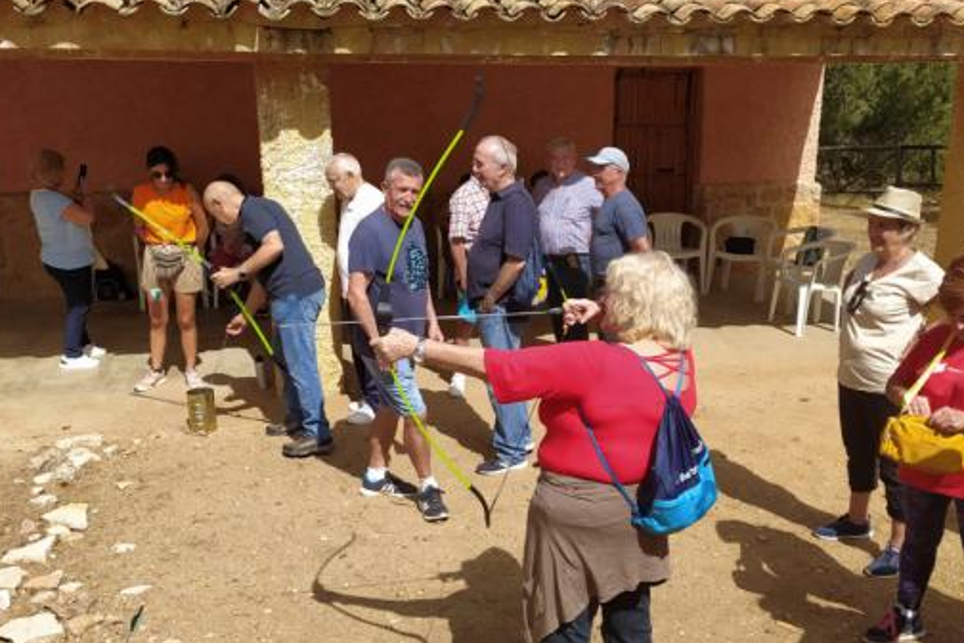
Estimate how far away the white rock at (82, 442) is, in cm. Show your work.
Opposite edges: (52, 445), (105, 444)
Physical size ≈ 32.6 cm
Apparent size = sqrt((105 - 52)^2 + (445 - 444)^2) = 53 px
Focal length ≈ 950 px
Depth = focal length * physical size / apparent size = 950 * 32.6 / 53 = 584.3 cm
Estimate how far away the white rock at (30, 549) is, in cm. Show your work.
Opposite edges: (1, 562), (55, 540)
Physical size ≈ 27.8 cm
Apparent size = sqrt((55 - 1)^2 + (562 - 540)^2) = 58 px
Depth = focal length * physical size / apparent size = 950 * 27.8 / 58 = 455.3 cm
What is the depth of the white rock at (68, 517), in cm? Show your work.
Opposite edges: (42, 516), (88, 516)
Physical size ≈ 23.6 cm
Apparent size = 88 - 42 = 46 px
Depth = focal length * physical size / apparent size = 950 * 23.6 / 46 = 487.4 cm
